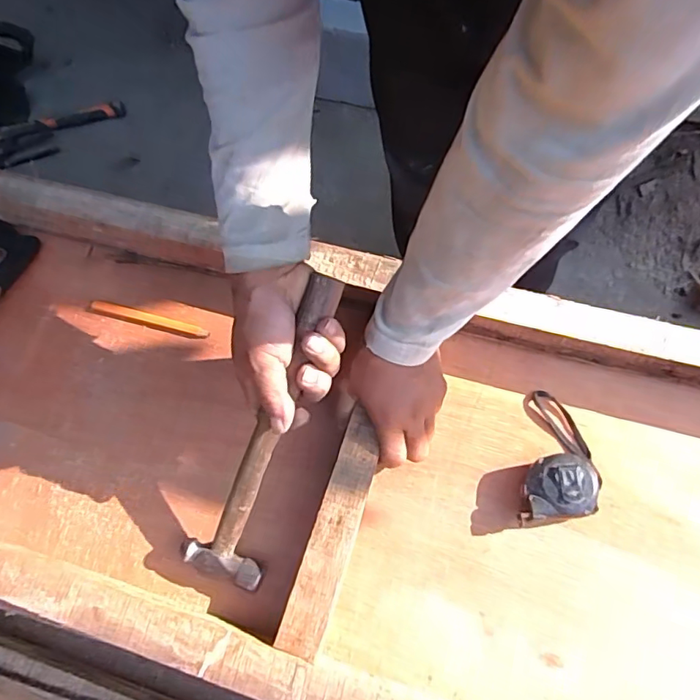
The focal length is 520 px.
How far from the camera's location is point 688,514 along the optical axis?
1.623 feet

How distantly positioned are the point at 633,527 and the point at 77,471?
0.549 metres

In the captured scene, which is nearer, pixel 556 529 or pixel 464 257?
pixel 464 257

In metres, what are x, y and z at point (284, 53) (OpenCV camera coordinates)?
(-0.046, -0.209, 0.367)

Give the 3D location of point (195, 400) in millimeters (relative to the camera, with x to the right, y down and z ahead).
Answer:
(-167, 54, 563)

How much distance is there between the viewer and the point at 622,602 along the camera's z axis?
467mm

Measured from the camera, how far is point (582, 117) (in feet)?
0.813

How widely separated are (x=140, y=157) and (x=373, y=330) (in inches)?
42.91

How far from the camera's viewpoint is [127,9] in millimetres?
1538

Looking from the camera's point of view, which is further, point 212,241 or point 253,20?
point 212,241

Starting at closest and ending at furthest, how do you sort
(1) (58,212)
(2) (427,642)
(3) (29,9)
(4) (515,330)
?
(2) (427,642), (4) (515,330), (1) (58,212), (3) (29,9)

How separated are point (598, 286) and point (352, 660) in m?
0.897

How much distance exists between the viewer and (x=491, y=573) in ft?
1.591

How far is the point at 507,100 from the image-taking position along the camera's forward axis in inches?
10.59

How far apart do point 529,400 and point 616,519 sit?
136 millimetres

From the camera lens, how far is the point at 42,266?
2.052 ft

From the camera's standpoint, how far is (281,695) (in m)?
0.400

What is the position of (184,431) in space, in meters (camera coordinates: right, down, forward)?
(-0.174, 0.086, 0.548)

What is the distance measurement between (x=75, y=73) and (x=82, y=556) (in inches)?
57.12

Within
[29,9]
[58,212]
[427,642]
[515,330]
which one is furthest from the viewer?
[29,9]

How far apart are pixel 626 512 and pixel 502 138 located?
15.39 inches

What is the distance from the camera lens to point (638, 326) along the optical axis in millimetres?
506

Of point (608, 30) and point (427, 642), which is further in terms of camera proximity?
point (427, 642)
